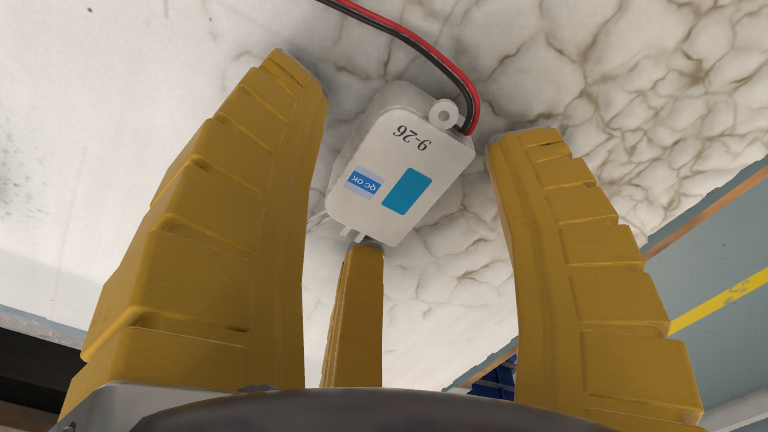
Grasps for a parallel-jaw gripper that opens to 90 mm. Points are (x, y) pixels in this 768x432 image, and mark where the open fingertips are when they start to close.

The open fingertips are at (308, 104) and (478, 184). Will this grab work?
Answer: Yes

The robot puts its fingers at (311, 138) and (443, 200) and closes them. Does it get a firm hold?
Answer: Yes

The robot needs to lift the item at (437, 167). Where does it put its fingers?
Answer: [[323, 110], [472, 173]]

